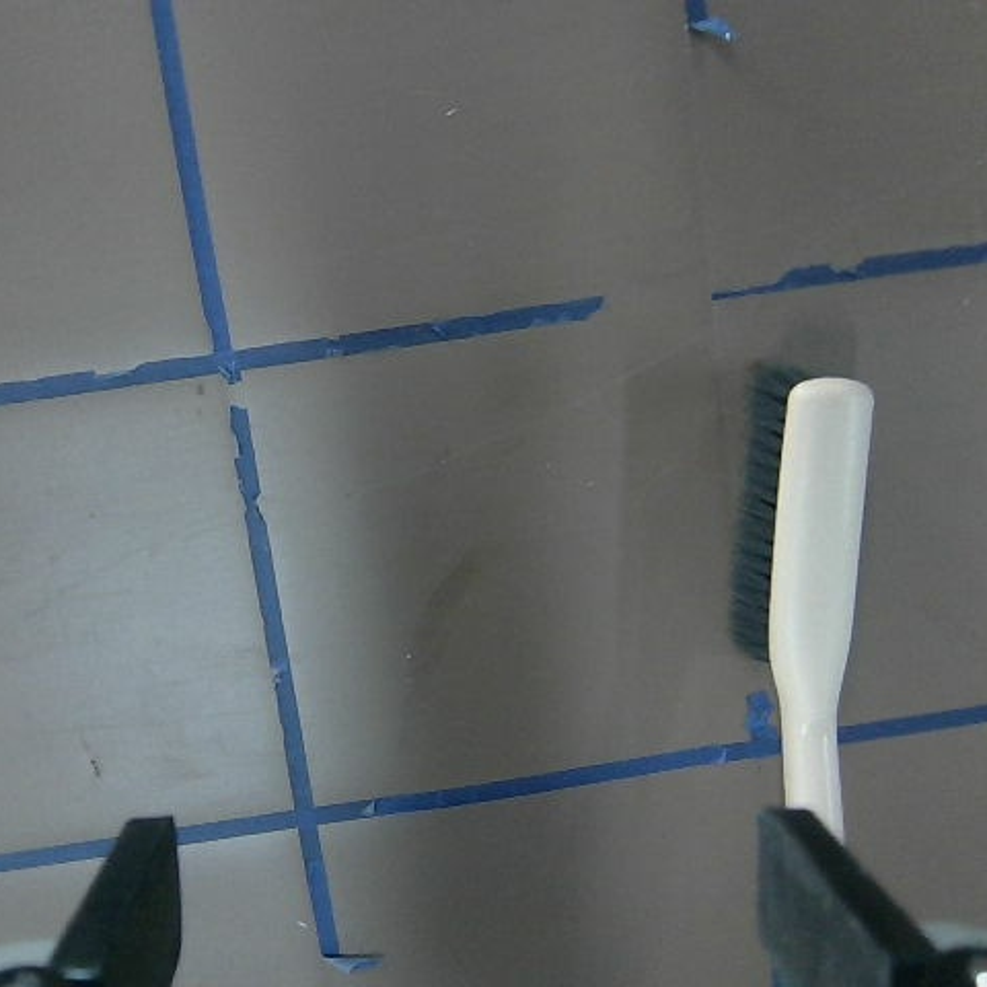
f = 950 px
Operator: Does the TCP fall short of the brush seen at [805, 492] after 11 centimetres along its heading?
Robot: Yep.
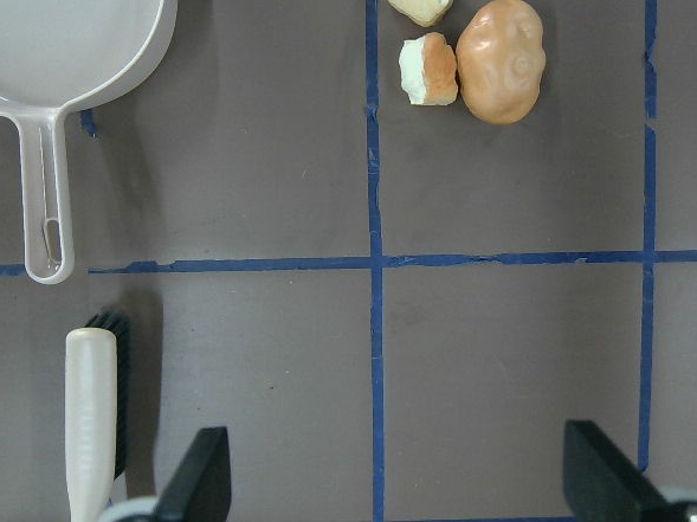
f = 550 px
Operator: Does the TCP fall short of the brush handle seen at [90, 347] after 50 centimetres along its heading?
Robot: Nope.
